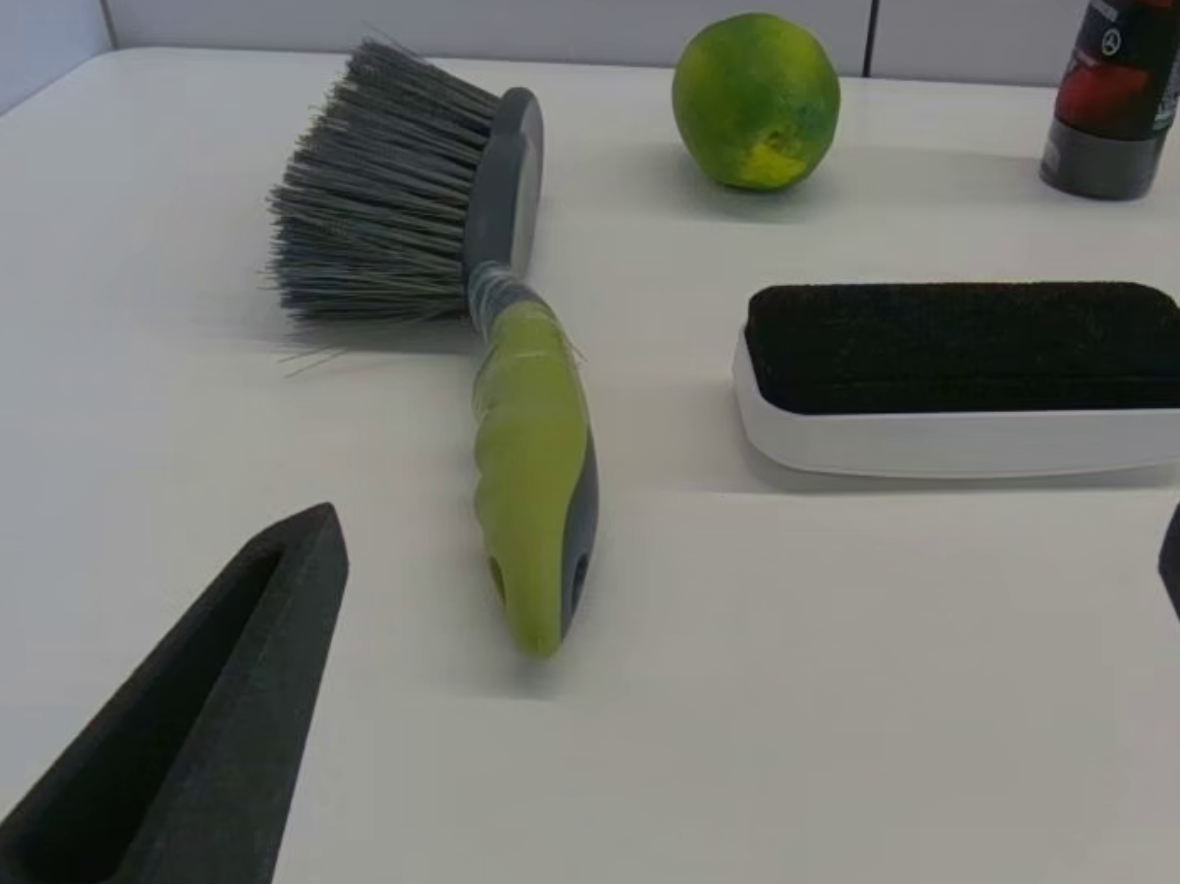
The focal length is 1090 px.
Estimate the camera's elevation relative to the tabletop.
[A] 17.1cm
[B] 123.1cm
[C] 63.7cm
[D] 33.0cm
[A]
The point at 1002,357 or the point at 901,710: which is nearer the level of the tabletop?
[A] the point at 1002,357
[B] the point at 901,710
[B]
